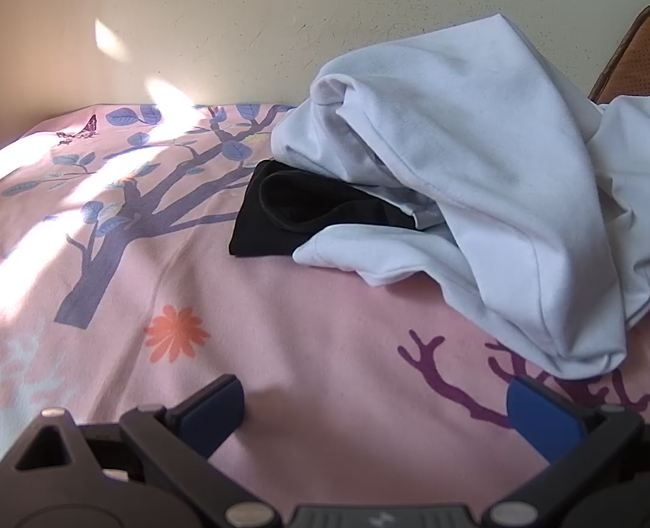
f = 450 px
i need the depth for the bed located at 71,285
(Unit: cm)
21.4cm
From where this photo was taken, how far away is the surface at 281,378? (Unit: cm)
16.6cm
quick q: the surface at 583,491 farther from cam than the surface at 483,146? Return a boolean.
false
Tell me the distance from the viewpoint to the surface at 431,313. (Unit: cm)
19.6cm
how far the bed located at 71,285 from the surface at 281,378
(Unit: cm)
13.4cm
